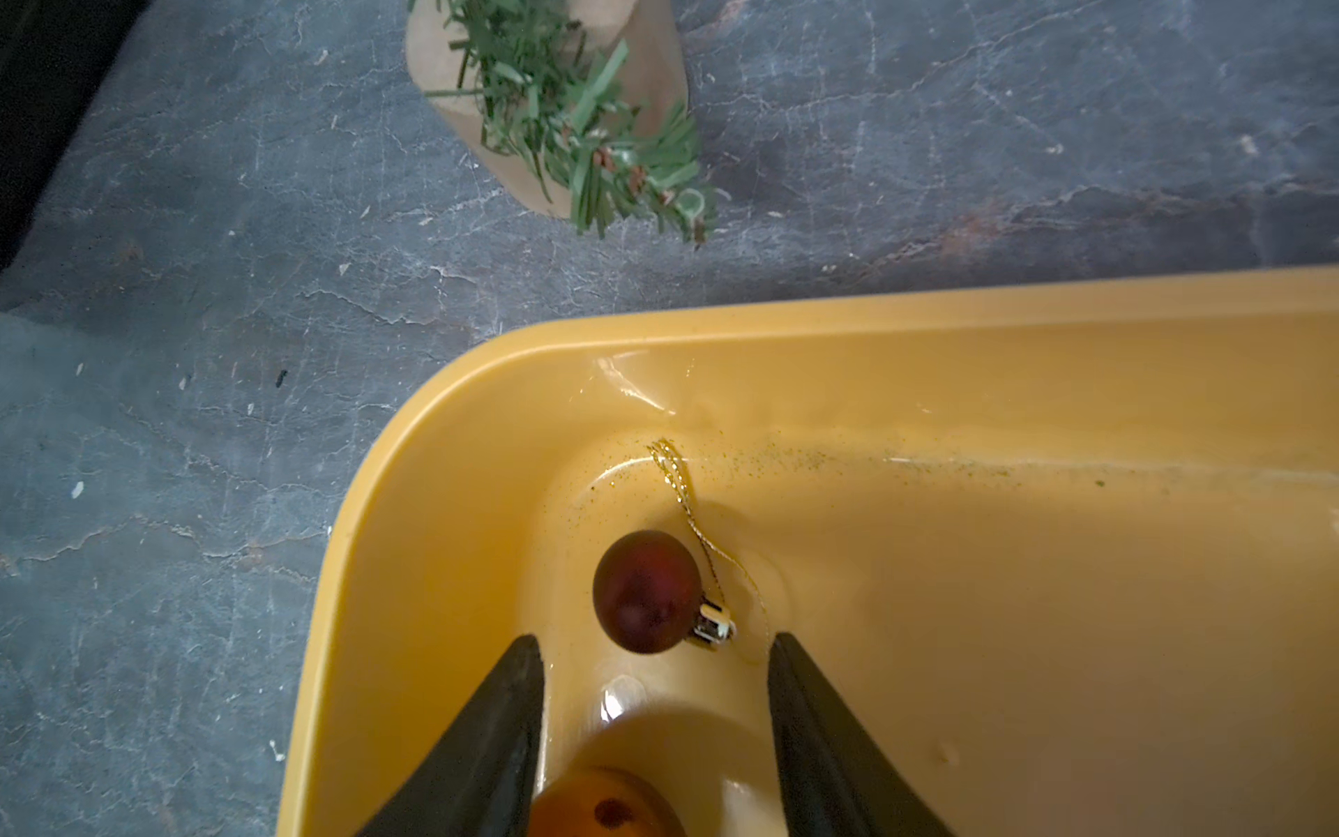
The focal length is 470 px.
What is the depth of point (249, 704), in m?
0.169
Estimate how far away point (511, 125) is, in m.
0.106
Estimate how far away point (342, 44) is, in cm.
22.7
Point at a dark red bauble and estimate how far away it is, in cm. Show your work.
Pixel: (648, 579)
Opposite edges: (594, 605), (700, 579)
Span in the image = sqrt((700 - 594)^2 + (605 - 579)^2) = 109 px
Real span: about 2.7 cm
Distance = focal length * real span / span in the image = 470 * 2.7 / 109 = 11.6 cm
